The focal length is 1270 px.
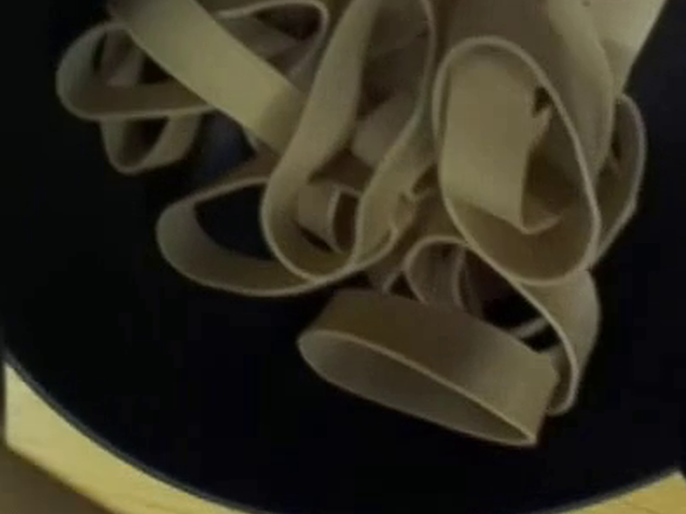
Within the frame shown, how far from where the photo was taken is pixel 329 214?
0.23 meters

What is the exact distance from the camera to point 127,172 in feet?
0.83

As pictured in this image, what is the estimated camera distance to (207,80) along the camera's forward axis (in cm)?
21.6

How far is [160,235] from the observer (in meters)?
0.26

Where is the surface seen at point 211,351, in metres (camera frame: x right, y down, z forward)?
(-0.027, 0.019, 0.258)

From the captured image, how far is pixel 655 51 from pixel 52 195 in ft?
0.39

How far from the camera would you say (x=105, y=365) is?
9.25 inches

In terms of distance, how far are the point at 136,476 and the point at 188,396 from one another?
0.252ft

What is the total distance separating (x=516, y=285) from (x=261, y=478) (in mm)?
59

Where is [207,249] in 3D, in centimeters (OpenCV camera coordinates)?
(-2.8, -0.2, 26.2)

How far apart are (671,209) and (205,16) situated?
102 millimetres

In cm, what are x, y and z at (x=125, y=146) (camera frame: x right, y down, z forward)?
(-4.3, -2.2, 25.1)

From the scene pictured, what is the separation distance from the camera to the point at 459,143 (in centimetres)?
20.7

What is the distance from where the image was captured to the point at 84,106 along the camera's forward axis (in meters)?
0.23

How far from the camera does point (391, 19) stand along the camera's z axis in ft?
0.69

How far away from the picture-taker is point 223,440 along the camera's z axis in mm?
243
